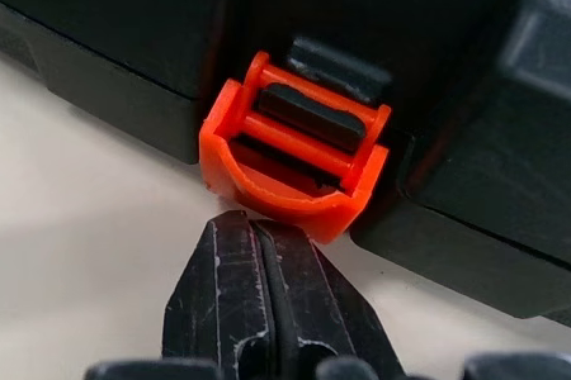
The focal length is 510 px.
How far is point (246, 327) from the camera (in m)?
0.063
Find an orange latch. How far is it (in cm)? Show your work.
Pixel: (269, 162)
Edges: (212, 108), (374, 183)
Apparent size = √((374 - 212)² + (183 - 108)²) = 179 px
True size ≈ 2.9 cm
Distance = focal length × true size / apparent size = 510 × 2.9 / 179 = 8.3 cm
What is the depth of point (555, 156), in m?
0.069
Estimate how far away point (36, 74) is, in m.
0.126
